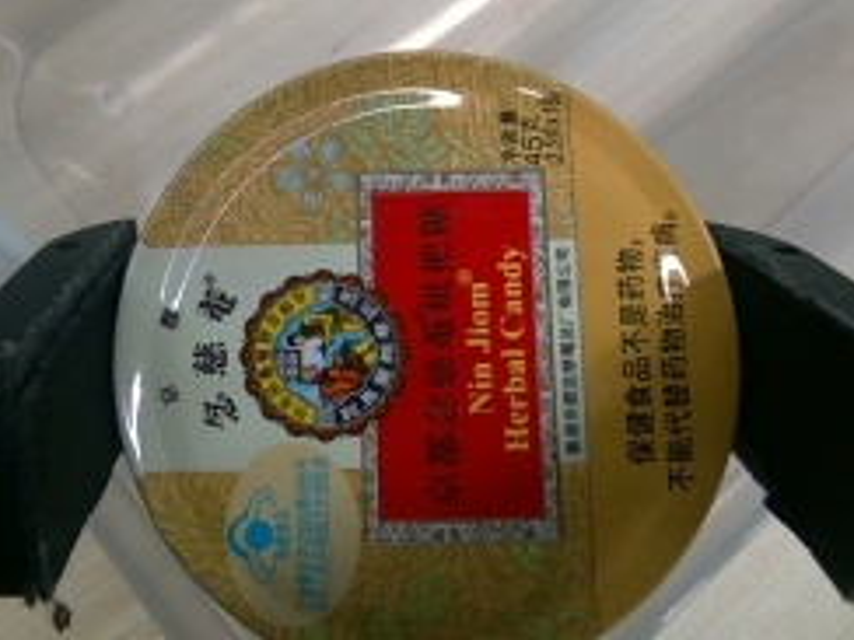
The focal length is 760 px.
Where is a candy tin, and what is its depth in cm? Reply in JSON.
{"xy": [428, 344], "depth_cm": 8.0}
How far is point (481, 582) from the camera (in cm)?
7.7
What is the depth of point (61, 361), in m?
0.073
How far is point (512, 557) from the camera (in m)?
0.077
